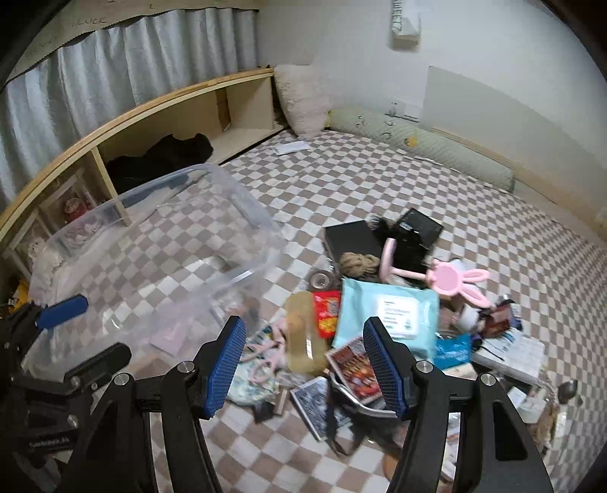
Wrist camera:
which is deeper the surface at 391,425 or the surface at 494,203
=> The surface at 494,203.
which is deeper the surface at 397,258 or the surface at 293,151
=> The surface at 293,151.
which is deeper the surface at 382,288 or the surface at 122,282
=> The surface at 122,282.
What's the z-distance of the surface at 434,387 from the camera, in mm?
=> Approximately 61 millimeters.
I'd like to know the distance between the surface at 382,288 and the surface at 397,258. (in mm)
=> Approximately 131 millimeters.
